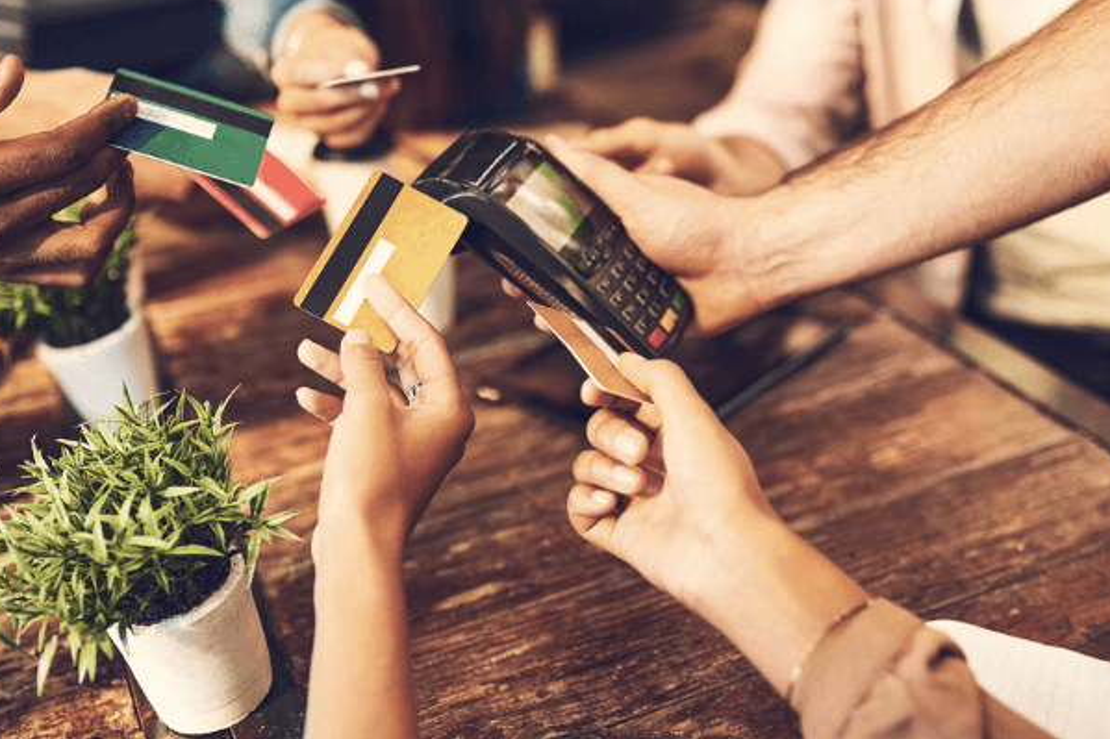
1. How wide is the card reader terminal, so I know how far to open the claw? No need to be exact. Reply in plain English.
A gripper closing on the card reader terminal needs an opening of about 68 millimetres.
2. Give me a length estimate for the credit card at pixel [382, 250]. No need to be exact. Reply in plain English.
Judging from the image, the credit card at pixel [382, 250] is about 86 millimetres long.
3. Which is farther from the spot the photo was taken from, the white credit card at pixel [369, 76] or the credit card at pixel [382, 250]? Reply in plain English.
Of the white credit card at pixel [369, 76] and the credit card at pixel [382, 250], the one sitting further away is the white credit card.
